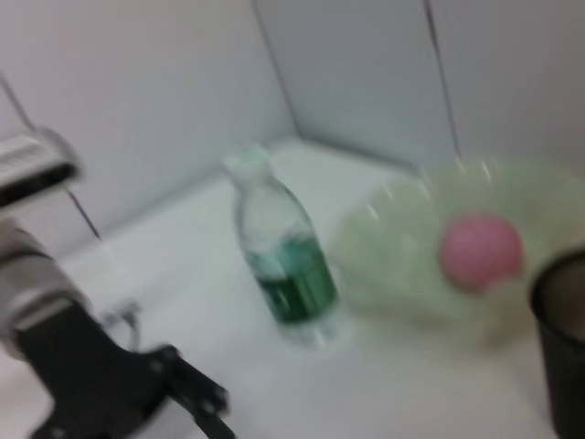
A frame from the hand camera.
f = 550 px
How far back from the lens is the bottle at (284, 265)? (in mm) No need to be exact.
Its depth is about 426 millimeters.
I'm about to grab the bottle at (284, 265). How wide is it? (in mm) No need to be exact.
Looks like 59 millimeters.
